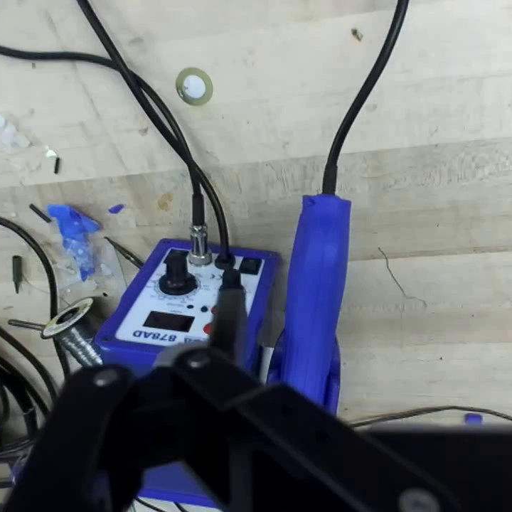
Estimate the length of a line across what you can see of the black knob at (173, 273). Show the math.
Physical size ~ 2.9 cm
Edge pixels: (166, 257), (182, 295)
Size in the image = sqrt((182 - 166)**2 + (295 - 257)**2) = 41 px
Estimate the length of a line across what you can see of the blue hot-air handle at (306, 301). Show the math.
Physical size ~ 3.5 cm
Edge pixels: (287, 300), (340, 304)
Size in the image = sqrt((340 - 287)**2 + (304 - 300)**2) = 53 px
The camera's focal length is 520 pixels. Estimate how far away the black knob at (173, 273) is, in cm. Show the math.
Distance from the camera = focal length * physical size / size in the image = 520 * 2.9 / 41 = 36.8 cm
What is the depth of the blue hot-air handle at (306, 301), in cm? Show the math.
Distance from the camera = focal length * physical size / size in the image = 520 * 3.5 / 53 = 34.3 cm
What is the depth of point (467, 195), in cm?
38.5
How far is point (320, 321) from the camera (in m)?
0.338
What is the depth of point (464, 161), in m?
0.372
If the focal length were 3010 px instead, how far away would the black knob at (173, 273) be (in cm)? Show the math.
Distance from the camera = focal length * physical size / size in the image = 3010 * 2.9 / 41 = 212.9 cm
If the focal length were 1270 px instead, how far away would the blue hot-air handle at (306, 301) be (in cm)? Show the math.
Distance from the camera = focal length * physical size / size in the image = 1270 * 3.5 / 53 = 83.9 cm
